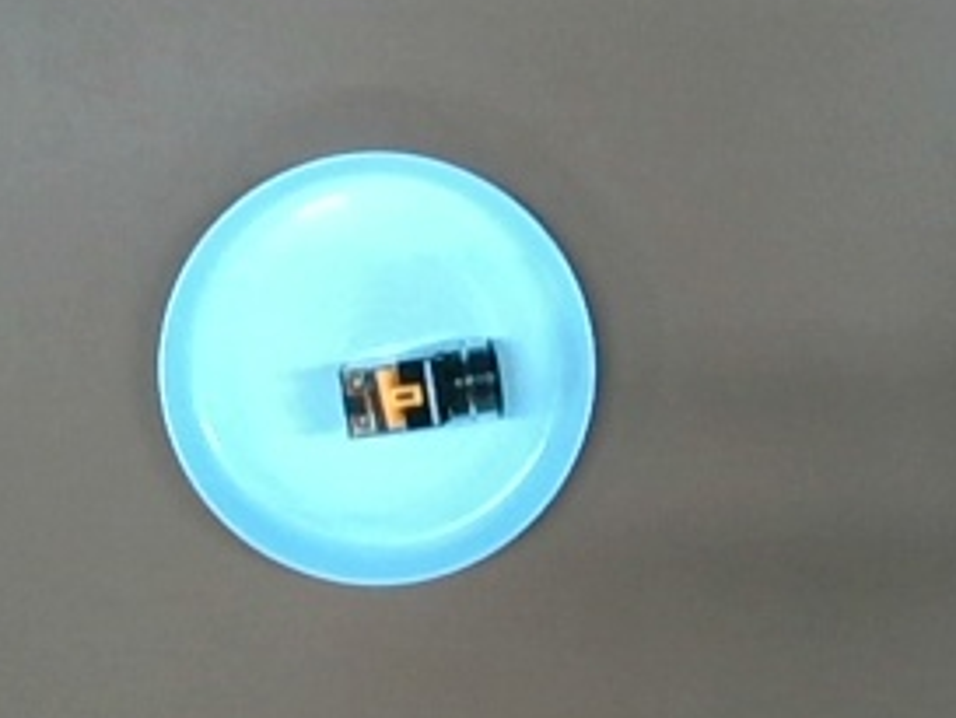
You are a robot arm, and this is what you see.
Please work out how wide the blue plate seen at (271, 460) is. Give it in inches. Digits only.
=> 7.4
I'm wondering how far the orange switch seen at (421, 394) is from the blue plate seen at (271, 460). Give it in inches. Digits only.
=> 3.2
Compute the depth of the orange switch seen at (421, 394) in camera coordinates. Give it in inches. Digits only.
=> 22.2
